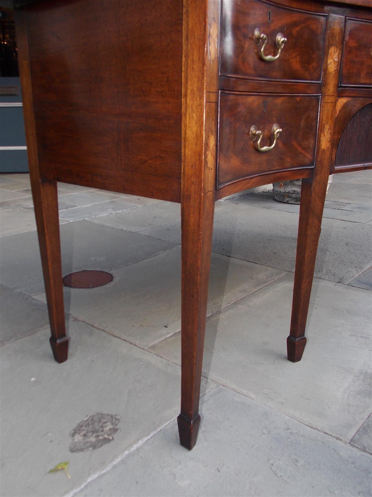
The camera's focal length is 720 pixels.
Q1. Which one's nearer, the stone paving slab at (160, 296) or the satinwood inlay at (213, 39)?
a: the satinwood inlay
b: the stone paving slab
A1. a

Q2. How long is the satinwood inlay at (213, 39) in reality?
a: 0.10 m
b: 0.14 m
A2. a

Q3. Work out how far the wooden drawer at (264, 120) is from the camera's viewpoint.
a: 0.75 m
b: 1.77 m
c: 1.15 m
d: 2.73 m
A3. b

Q4. Depth reading at the metal drain cover?
a: 2.77 m
b: 12.91 m
c: 5.98 m
A4. a

